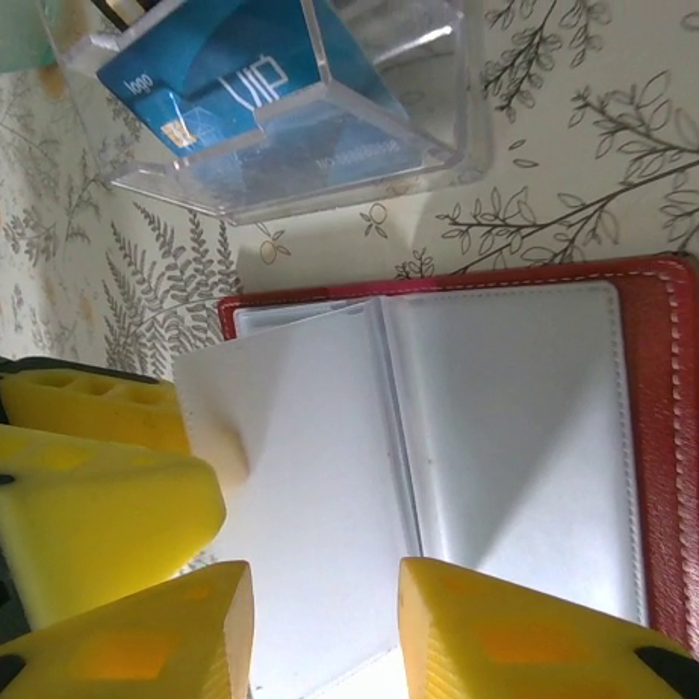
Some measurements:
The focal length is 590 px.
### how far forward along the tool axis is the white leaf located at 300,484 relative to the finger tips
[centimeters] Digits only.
4.6

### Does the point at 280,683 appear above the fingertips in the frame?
no

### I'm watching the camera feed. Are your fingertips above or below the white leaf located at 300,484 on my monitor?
below

